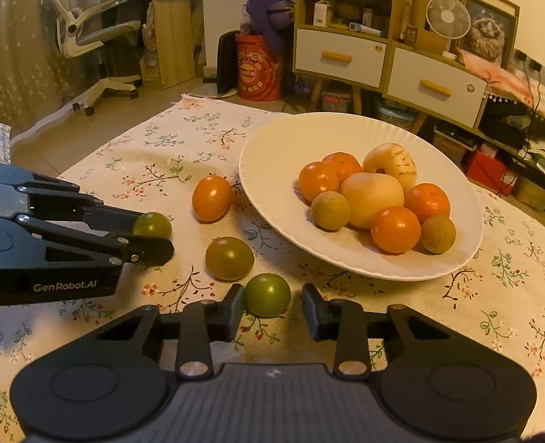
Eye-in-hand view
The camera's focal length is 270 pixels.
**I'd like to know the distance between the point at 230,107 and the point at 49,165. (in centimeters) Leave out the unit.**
110.5

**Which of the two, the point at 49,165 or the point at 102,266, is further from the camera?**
point at 49,165

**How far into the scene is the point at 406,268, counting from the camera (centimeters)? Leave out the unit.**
14.3

